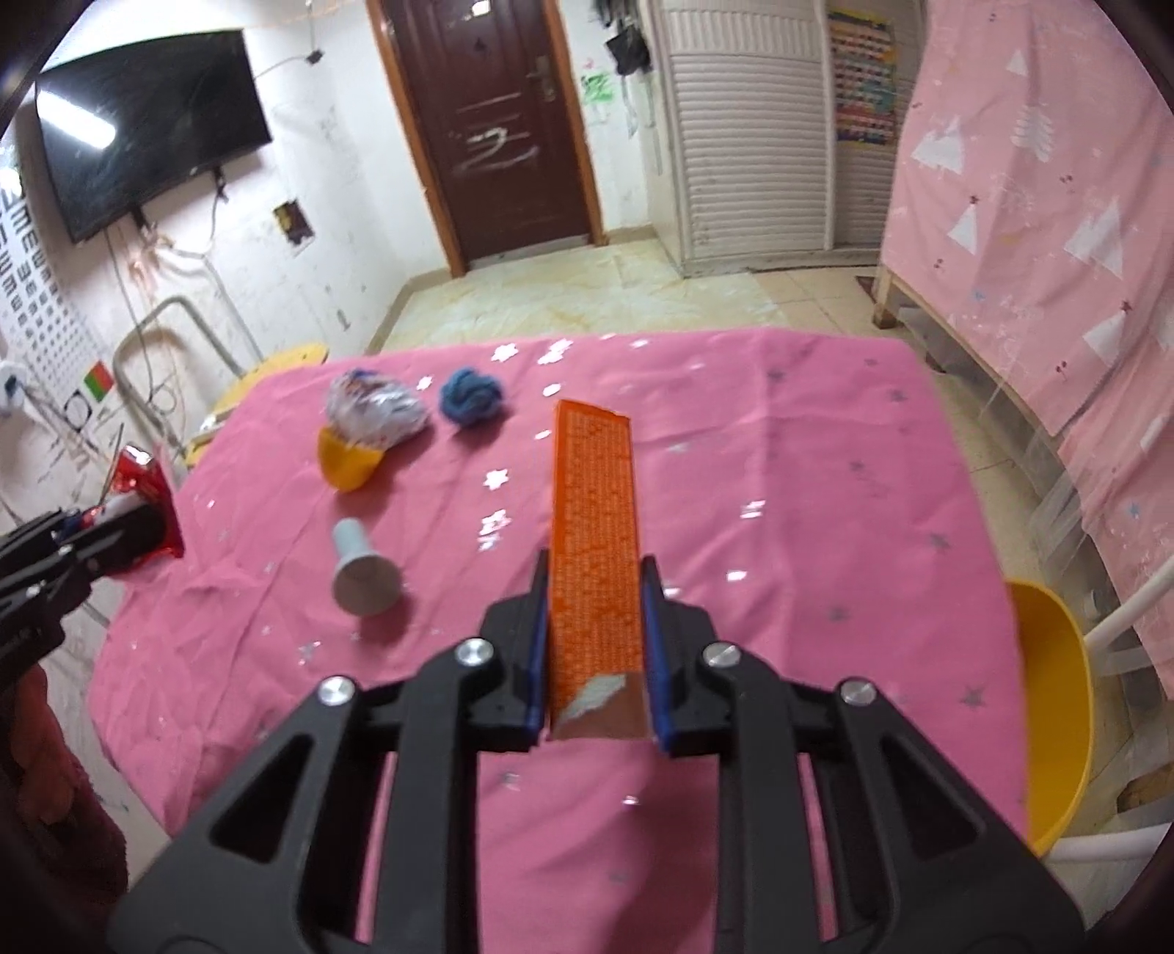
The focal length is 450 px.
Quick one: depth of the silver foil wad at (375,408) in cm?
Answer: 24.2 cm
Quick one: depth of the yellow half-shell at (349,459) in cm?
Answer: 22.4 cm
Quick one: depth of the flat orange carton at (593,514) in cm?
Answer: 11.2 cm
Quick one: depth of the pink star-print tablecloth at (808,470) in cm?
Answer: 19.8 cm
